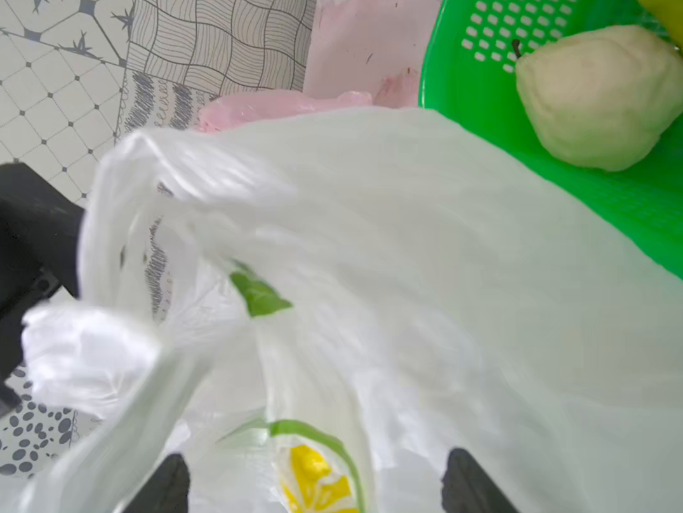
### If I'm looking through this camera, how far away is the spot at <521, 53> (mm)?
291mm

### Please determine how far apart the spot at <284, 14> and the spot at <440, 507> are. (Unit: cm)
70.6cm

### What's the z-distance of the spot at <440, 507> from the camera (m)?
0.131m

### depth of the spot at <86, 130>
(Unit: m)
0.557m

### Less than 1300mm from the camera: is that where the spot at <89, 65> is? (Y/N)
Y

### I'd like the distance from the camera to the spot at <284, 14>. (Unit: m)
0.672m

